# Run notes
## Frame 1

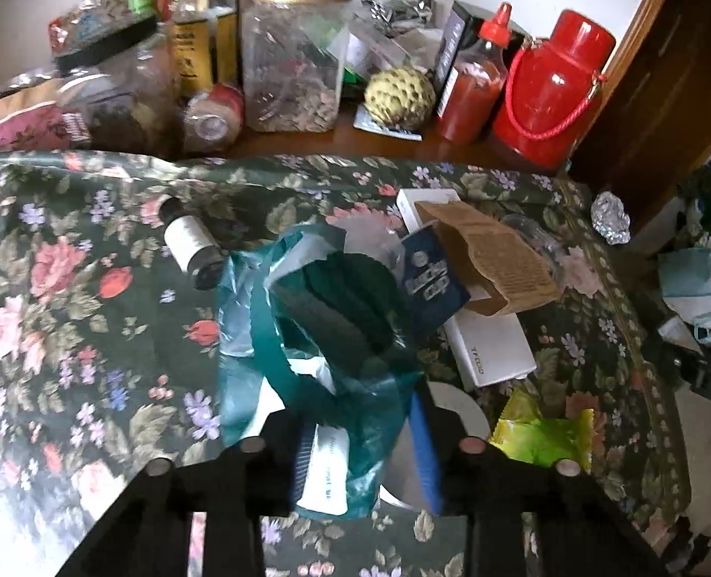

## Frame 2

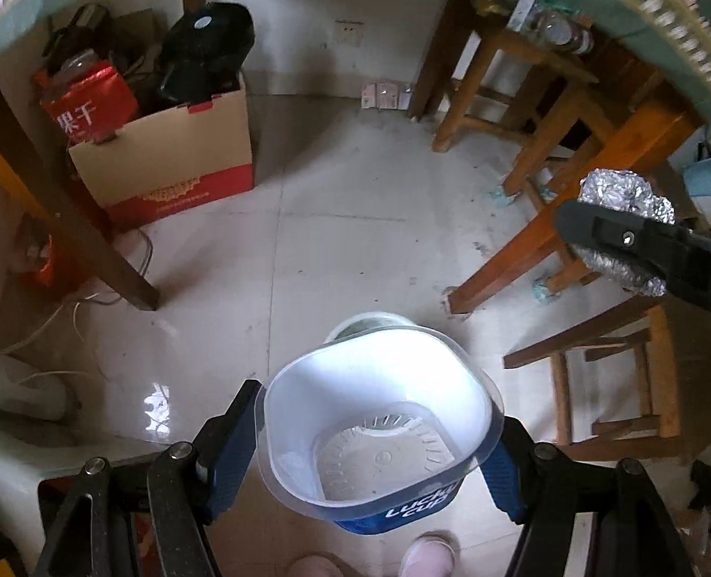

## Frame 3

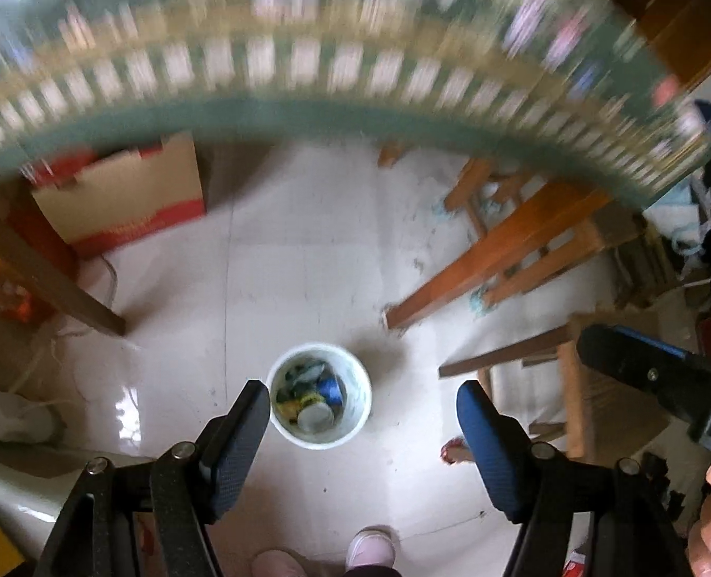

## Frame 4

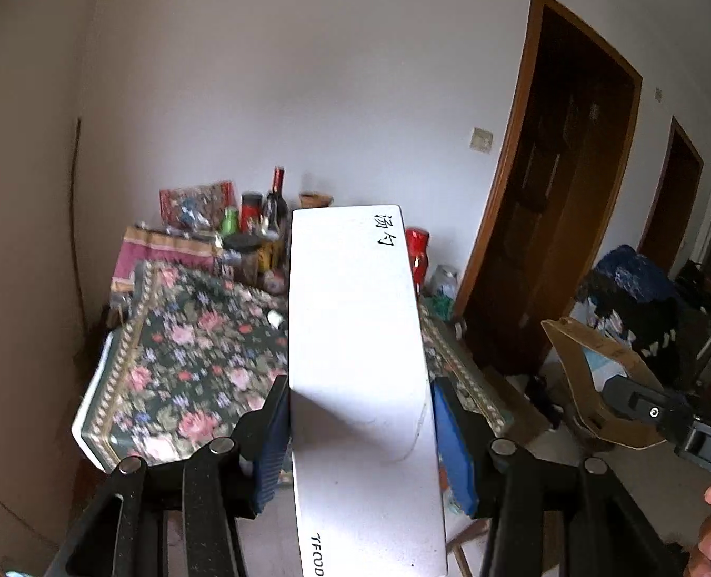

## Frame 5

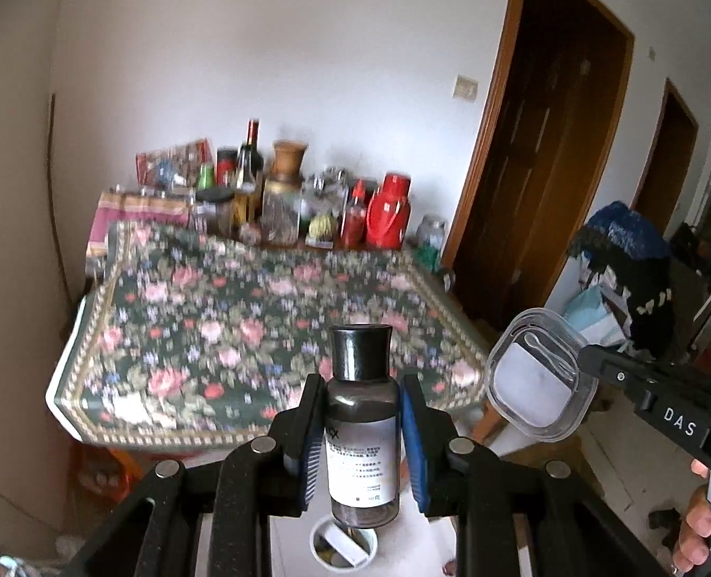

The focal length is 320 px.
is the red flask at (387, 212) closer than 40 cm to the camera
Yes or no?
No.

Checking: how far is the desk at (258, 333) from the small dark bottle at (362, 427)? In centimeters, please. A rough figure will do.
Roughly 44 cm.

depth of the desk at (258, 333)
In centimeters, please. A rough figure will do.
Roughly 51 cm.

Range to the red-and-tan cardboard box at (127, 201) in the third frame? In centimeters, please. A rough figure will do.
Roughly 54 cm.

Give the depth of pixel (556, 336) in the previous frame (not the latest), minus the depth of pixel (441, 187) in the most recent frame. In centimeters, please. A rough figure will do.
-98 cm.

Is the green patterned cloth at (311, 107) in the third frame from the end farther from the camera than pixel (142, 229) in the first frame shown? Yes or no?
No.

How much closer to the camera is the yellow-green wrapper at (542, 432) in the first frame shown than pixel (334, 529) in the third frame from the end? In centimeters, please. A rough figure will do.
43 cm.

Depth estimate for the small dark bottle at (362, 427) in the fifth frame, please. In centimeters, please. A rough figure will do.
Roughly 10 cm.

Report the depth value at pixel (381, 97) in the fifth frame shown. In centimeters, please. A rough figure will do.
Roughly 90 cm.

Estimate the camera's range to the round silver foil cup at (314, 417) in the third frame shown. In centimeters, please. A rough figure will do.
Roughly 60 cm.

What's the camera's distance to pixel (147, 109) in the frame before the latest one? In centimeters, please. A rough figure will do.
Roughly 73 cm.

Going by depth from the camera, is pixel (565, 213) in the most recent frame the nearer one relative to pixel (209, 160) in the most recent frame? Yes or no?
No.

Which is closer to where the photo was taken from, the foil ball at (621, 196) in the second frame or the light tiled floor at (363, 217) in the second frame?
The foil ball.

